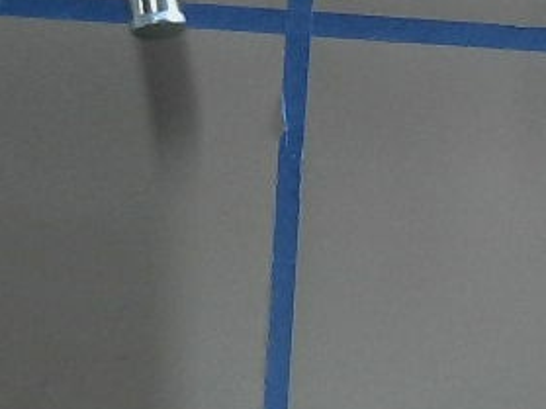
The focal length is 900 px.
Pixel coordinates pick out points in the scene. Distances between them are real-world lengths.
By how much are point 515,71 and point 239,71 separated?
0.111 meters

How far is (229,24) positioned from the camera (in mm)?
366

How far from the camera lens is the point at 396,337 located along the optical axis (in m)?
0.364

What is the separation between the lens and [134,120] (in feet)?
1.210

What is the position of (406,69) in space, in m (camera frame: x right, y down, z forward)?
(0.054, -0.055, 0.362)

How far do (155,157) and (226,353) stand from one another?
8.3 centimetres

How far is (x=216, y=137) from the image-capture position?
36.7cm

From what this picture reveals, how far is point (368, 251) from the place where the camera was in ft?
1.194

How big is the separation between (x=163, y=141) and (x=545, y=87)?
6.12 inches

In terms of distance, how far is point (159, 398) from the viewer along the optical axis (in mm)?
370

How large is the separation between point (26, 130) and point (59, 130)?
13mm

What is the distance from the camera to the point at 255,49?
0.366 meters

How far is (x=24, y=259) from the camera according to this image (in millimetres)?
372

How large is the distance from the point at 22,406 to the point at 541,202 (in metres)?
0.224

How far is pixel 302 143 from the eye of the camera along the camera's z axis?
1.198 ft

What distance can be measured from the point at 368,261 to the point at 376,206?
22 millimetres

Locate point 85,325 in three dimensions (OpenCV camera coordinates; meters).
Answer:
(-0.074, 0.048, 0.371)

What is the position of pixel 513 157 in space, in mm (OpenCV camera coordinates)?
(98, -19, 360)
